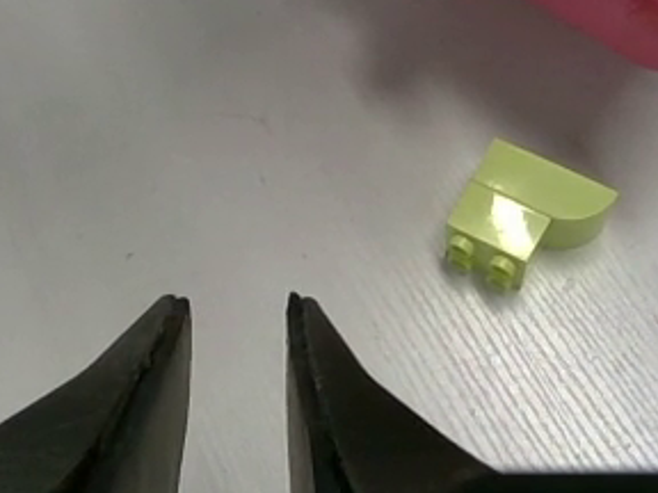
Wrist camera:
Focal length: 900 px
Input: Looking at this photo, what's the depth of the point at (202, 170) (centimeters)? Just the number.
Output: 37.3
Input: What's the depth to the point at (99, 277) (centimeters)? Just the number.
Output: 36.1
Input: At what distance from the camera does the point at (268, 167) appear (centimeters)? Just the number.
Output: 36.9
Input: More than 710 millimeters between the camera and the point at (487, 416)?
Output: no
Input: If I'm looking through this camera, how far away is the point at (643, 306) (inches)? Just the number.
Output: 13.1
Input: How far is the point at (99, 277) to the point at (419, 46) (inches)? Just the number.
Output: 6.5
